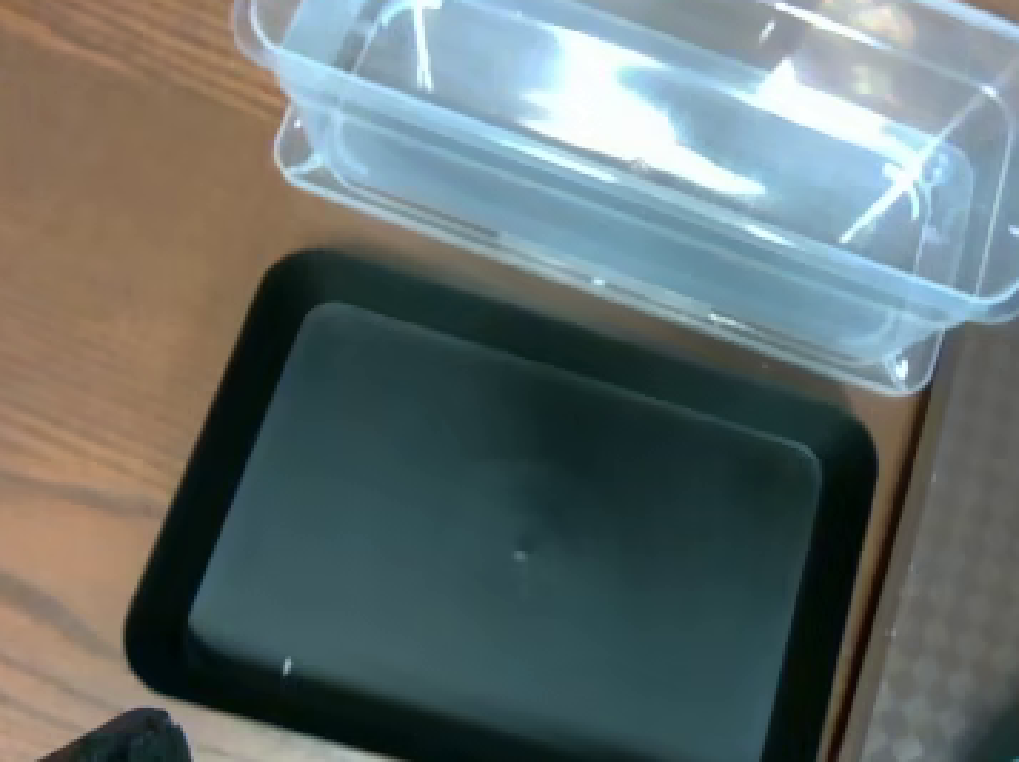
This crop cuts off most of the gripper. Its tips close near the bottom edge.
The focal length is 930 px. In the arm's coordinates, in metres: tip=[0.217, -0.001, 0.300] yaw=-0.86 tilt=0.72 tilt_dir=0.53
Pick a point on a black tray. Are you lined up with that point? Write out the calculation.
Black tray: pixel (506, 557)
Going straight down, the gripper lands at: (488, 681)
Offset right in the image ≈ 0.006 m
Offset up in the image ≈ 0.052 m
Image right, in the arm's axes = (cos(yaw), sin(yaw)) = (cos(-0.86), sin(-0.86)) = (0.652, -0.758)
Image up, in the arm's axes = (-sin(yaw), cos(yaw)) = (0.758, 0.652)
Move = offset right · image right + offset up · image up = 0.006 · (0.652, -0.758) + 0.052 · (0.758, 0.652) = (0.043, 0.029) m
New position = tip + move = (0.217, -0.001) + (0.043, 0.029) = (0.260, 0.028) m
Length of the move = √(0.043² + 0.029²) = 0.052 m
Lined up (within 0.02 m)? 0.052 ≥ 0.02, so no
